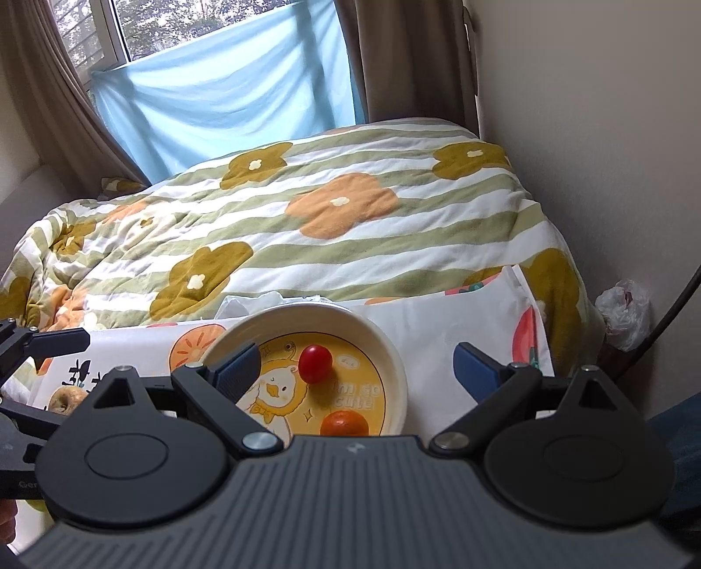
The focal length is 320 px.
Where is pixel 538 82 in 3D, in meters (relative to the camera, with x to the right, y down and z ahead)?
(0.544, -0.550, 0.735)

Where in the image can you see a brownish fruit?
[67, 397]

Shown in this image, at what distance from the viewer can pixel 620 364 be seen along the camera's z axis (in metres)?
0.468

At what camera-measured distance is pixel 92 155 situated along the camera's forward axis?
1.291m

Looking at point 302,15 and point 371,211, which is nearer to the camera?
point 371,211

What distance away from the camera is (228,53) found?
3.890 feet

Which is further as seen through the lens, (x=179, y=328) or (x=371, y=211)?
(x=371, y=211)

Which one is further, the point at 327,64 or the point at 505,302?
the point at 327,64

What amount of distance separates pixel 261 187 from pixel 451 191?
0.593m

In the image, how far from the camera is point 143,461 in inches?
1.68

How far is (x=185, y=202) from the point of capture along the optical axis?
1072mm

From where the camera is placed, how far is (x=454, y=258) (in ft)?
2.035

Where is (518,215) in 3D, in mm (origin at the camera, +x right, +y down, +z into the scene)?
(366, -119, 658)

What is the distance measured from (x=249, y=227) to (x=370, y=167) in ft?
1.305

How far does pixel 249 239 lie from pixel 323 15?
3.628 feet

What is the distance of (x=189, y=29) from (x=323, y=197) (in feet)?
3.902

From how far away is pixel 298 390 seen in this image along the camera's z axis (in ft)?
0.938

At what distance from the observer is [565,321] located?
1.573 ft
